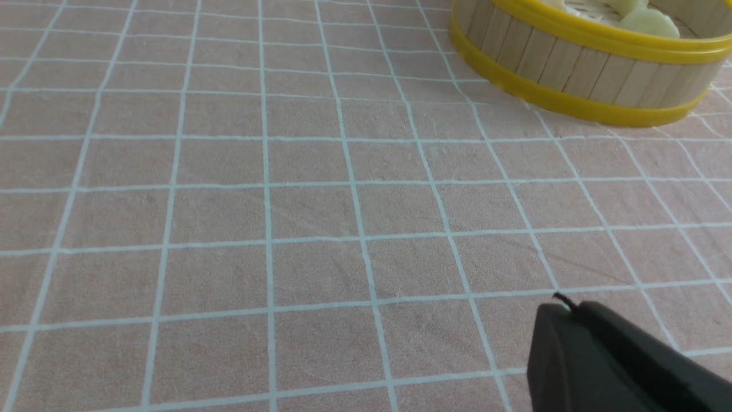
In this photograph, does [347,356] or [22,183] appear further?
[22,183]

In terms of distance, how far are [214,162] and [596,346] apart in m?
0.244

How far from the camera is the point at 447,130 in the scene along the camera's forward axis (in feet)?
1.133

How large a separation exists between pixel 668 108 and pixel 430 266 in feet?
0.817

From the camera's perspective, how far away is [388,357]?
22.6 cm

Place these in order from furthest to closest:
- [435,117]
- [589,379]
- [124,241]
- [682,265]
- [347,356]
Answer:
[435,117] → [682,265] → [124,241] → [347,356] → [589,379]

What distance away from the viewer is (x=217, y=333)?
0.223 meters

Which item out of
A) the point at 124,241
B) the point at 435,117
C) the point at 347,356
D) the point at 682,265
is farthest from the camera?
the point at 435,117

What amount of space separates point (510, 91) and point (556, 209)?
0.124 metres

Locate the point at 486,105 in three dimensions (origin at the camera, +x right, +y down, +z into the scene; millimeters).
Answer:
(85, -77, 372)

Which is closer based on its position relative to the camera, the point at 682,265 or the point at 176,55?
the point at 682,265

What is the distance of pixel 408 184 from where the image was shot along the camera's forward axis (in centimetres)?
30.2

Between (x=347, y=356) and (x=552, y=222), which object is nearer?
(x=347, y=356)

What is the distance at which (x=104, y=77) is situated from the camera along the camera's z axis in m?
0.335

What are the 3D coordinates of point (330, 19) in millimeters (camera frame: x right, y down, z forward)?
(-32, -160, 430)

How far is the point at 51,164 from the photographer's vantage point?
27.7 centimetres

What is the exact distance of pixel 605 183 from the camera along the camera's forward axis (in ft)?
1.075

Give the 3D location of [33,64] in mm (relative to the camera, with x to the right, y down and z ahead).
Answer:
(-217, -95, 334)

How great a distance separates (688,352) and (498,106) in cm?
19.9

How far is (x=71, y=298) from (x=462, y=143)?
23.6 cm

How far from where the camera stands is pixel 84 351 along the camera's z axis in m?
0.210

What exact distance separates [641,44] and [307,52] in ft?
0.761

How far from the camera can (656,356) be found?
8.9cm
